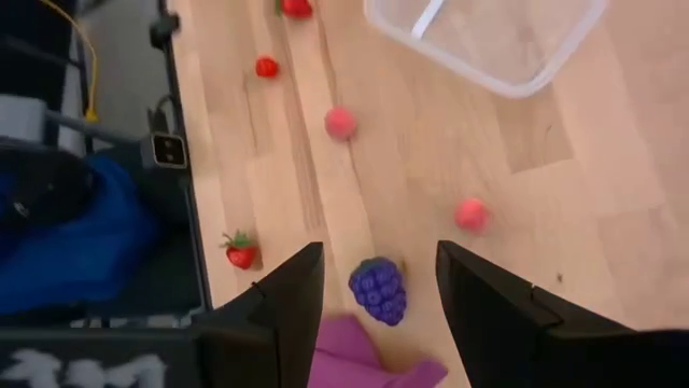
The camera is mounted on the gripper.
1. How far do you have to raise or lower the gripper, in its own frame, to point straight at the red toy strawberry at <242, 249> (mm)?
140 millimetres down.
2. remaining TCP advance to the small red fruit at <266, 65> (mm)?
About 326 millimetres.
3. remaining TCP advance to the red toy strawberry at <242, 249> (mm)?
About 253 millimetres.
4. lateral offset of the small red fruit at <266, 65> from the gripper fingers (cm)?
10.1 centimetres left.
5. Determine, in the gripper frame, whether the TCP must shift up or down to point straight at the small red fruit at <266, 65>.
Up.
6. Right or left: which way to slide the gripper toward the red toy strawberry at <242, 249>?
Left.
